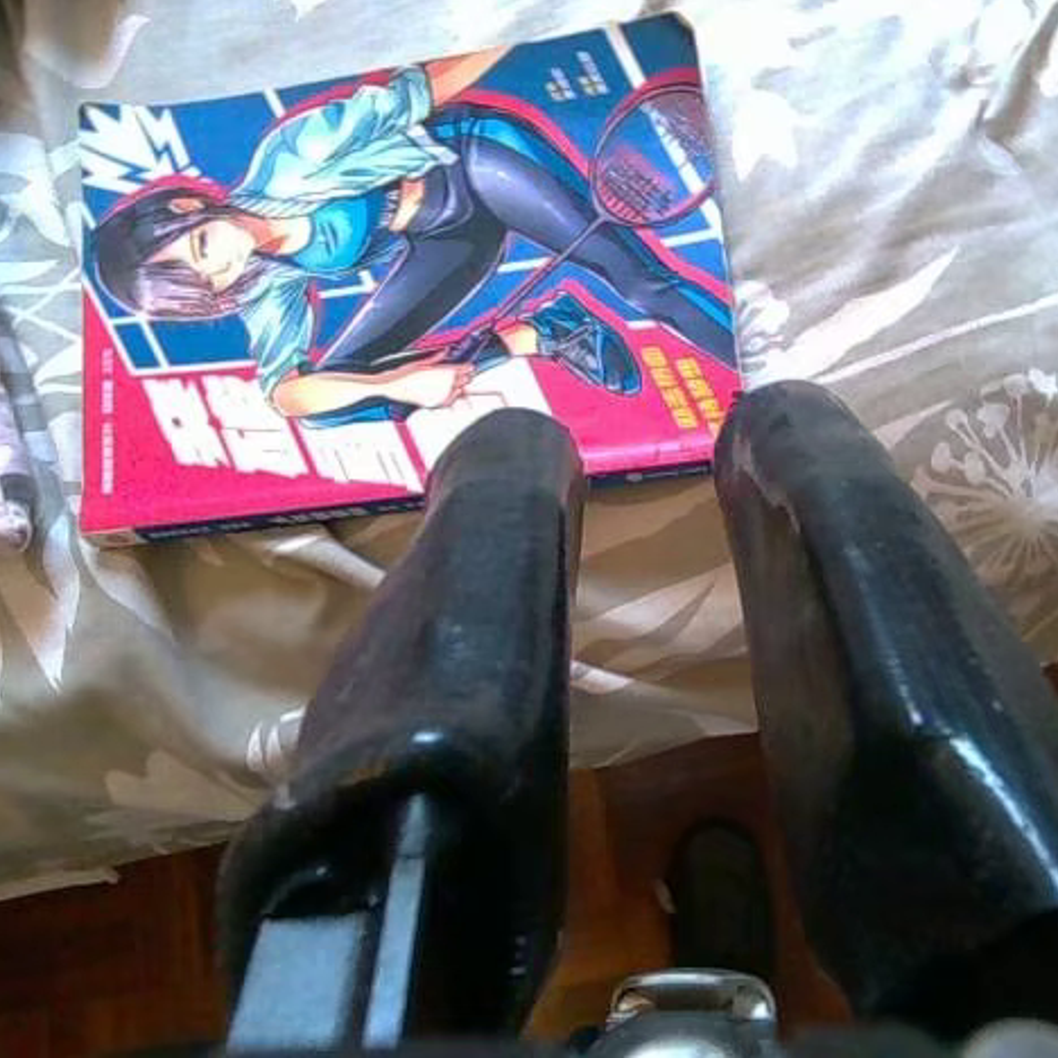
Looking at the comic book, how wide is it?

About 19.4 centimetres.

